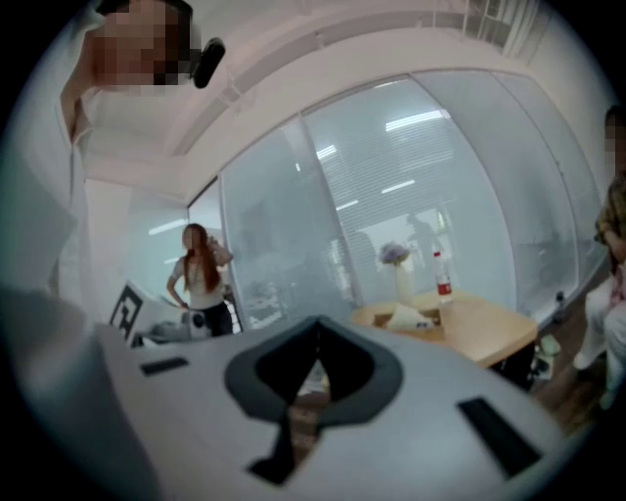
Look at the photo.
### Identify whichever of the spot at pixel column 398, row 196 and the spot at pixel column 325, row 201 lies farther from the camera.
spot at pixel column 325, row 201

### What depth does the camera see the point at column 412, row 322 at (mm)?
333

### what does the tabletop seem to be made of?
it looks like light-coloured wood.

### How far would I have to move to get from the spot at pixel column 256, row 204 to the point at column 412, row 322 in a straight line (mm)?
1286

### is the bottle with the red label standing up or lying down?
standing upright

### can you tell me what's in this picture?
a fisheye view from a gripper in an office-like room, with a few people around and a table by a big wall of frosted panels.

